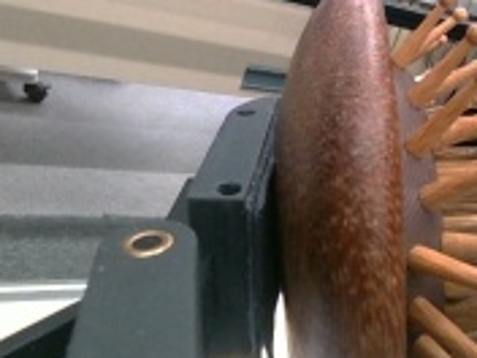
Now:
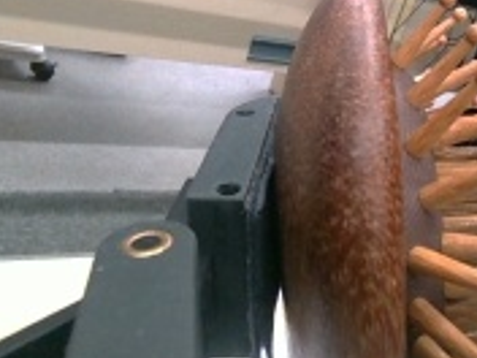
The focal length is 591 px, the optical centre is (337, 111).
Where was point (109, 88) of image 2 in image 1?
[102, 111]
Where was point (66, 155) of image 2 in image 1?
[56, 179]
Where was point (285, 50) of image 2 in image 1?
[279, 78]
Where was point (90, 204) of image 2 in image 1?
[79, 229]
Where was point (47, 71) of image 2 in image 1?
[40, 93]
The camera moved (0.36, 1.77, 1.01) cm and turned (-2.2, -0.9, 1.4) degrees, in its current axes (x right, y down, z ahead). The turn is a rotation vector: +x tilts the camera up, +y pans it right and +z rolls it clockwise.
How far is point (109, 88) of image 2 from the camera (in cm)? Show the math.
Same point in image 1: (102, 111)
Lens distortion: small
With the camera's turn undone = (102, 111) rotated by (2.2, 0.9, -1.4) degrees = (112, 94)
Shift in y = 94 - 88 = 6 px, too small to triangulate
Depth ~ 180.7 cm
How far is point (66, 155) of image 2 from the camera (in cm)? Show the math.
Same point in image 1: (56, 179)
Lens distortion: small
With the camera's turn undone = (56, 179) rotated by (2.2, 0.9, -1.4) degrees = (70, 162)
Shift in y = 162 - 155 = 7 px, too small to triangulate
Depth ~ 145.2 cm
